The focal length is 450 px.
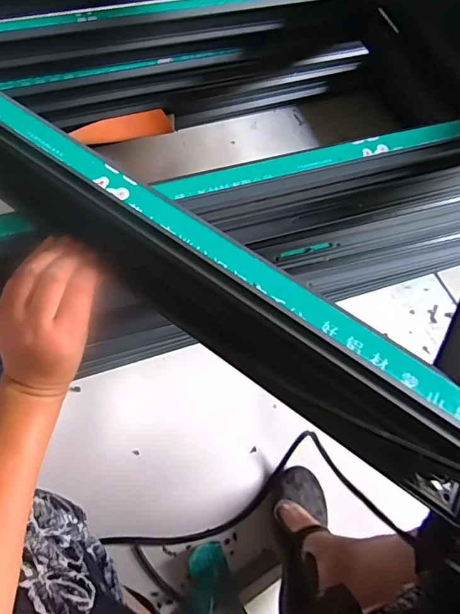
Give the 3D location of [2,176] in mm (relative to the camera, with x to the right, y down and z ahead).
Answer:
(-214, -123, 365)

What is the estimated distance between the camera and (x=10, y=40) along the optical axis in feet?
2.101

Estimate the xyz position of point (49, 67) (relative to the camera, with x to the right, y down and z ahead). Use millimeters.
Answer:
(-346, -461, 735)

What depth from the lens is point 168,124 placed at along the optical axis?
985mm

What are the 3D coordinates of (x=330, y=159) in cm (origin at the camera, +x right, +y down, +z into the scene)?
(9.7, -16.1, 48.2)

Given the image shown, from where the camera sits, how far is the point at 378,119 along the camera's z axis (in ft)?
4.014

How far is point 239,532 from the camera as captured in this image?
0.843 metres

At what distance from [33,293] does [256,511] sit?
26.27 inches

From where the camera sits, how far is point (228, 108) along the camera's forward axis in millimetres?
1154

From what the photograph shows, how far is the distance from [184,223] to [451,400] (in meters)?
0.208

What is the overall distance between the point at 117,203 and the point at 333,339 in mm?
182

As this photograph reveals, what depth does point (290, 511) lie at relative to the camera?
81.1cm

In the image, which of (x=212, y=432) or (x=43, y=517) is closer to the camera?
(x=43, y=517)

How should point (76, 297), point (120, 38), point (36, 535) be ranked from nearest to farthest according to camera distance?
1. point (76, 297)
2. point (36, 535)
3. point (120, 38)

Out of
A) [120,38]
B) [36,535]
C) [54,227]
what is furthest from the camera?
[120,38]

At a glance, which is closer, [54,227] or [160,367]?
[54,227]

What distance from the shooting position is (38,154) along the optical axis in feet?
1.087

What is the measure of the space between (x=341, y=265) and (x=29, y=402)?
0.440m

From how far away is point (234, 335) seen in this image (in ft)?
1.181

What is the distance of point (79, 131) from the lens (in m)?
0.896

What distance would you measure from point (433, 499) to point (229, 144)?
93.9 cm

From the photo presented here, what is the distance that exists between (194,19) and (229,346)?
2.289 feet
